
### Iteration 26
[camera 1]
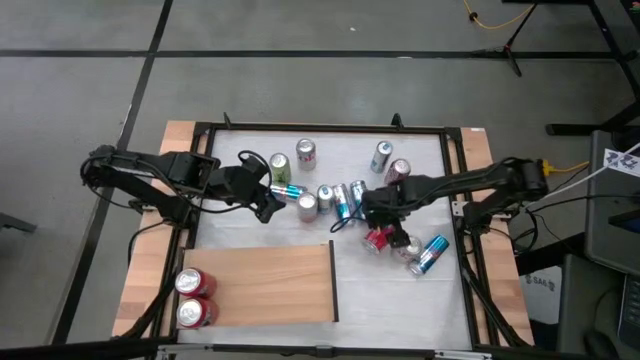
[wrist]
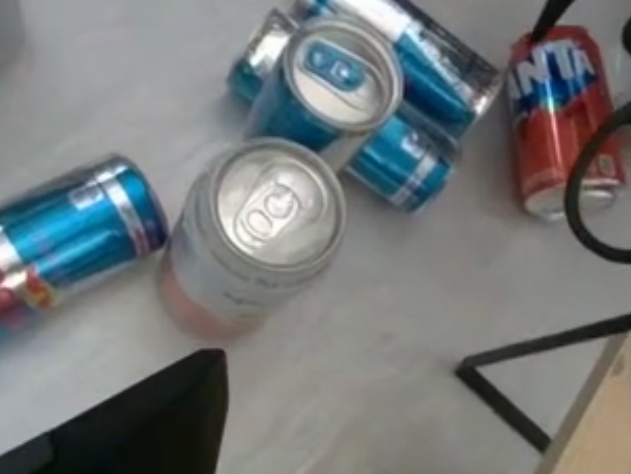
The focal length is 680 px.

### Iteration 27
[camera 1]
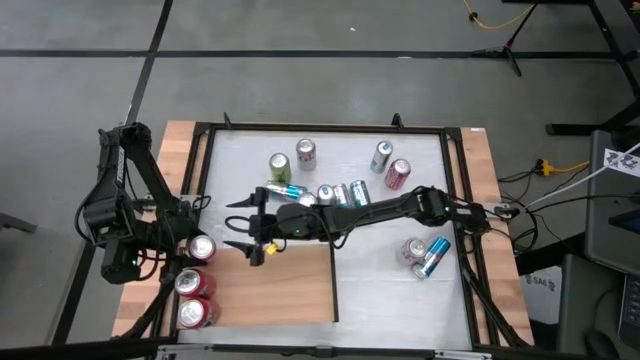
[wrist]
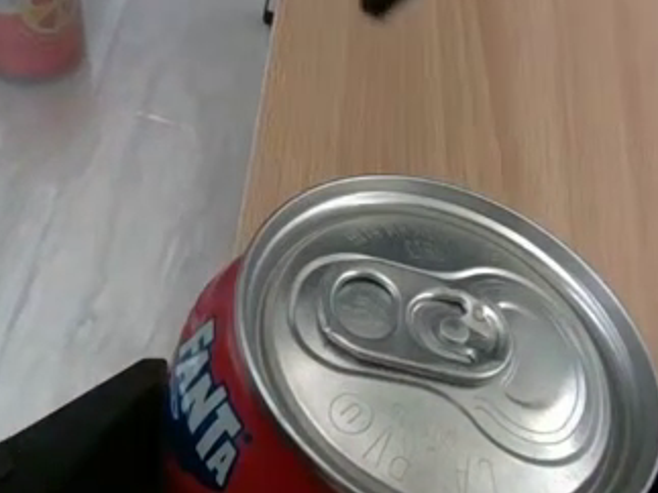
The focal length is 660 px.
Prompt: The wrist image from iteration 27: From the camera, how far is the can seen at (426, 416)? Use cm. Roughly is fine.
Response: about 8 cm

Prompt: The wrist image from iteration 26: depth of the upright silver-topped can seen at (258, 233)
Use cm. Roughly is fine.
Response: about 26 cm


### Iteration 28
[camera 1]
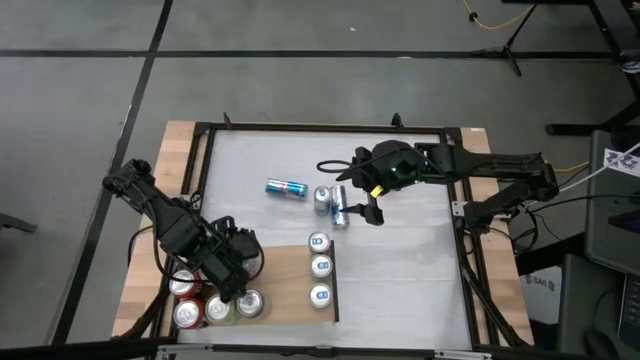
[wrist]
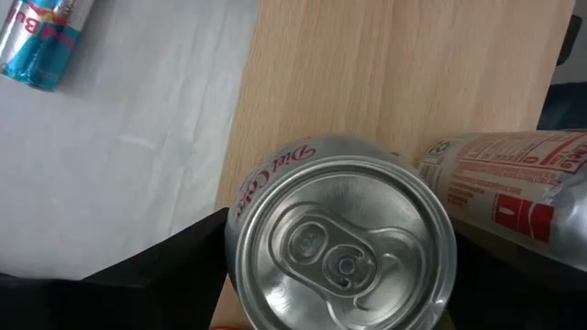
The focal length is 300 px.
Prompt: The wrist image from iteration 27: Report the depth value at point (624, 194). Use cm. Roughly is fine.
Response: about 26 cm

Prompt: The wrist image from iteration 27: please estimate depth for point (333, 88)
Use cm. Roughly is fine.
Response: about 25 cm

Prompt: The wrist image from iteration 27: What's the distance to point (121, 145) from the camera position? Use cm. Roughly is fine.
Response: about 39 cm

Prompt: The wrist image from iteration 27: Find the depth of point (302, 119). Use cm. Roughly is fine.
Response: about 24 cm

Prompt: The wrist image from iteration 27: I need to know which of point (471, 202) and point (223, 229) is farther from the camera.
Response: point (223, 229)

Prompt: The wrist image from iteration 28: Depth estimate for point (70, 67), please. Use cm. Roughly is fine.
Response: about 32 cm

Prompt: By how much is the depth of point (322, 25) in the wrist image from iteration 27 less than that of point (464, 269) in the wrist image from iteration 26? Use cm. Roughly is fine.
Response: 17 cm

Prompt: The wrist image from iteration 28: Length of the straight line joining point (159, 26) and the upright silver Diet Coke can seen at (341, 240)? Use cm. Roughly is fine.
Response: about 33 cm

